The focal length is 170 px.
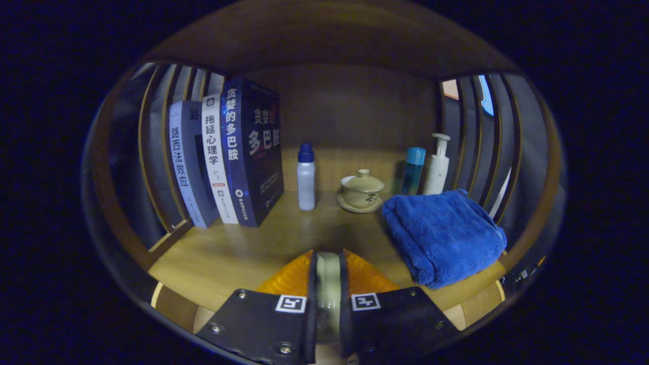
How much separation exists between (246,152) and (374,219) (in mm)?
244

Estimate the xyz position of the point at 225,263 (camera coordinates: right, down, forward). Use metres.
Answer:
(-0.138, 0.113, 0.167)

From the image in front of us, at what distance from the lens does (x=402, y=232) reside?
0.19 meters

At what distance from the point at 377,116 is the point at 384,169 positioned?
14.3 cm

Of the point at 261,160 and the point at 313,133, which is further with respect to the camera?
the point at 313,133

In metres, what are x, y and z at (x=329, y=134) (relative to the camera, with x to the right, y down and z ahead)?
(0.000, -0.140, 0.350)

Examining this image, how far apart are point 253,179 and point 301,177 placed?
0.272 ft

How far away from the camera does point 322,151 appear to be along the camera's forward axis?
1.202 feet

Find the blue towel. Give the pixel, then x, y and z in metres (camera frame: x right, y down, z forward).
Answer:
[443,235], at (0.132, 0.061, 0.152)

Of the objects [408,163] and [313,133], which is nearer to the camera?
[408,163]

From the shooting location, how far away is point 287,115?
1.082 feet

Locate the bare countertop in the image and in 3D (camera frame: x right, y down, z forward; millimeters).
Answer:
(244, 248), at (-122, 98, 202)

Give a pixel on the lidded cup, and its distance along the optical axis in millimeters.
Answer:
(361, 190), 275 millimeters

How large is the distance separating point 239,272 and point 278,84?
1.369 ft

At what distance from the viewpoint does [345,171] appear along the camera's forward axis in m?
0.39

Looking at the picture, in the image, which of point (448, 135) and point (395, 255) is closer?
point (395, 255)

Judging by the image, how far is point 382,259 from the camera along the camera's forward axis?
7.56 inches

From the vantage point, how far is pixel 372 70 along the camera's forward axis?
0.28m

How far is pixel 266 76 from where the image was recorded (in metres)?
0.28

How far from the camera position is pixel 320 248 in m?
0.21
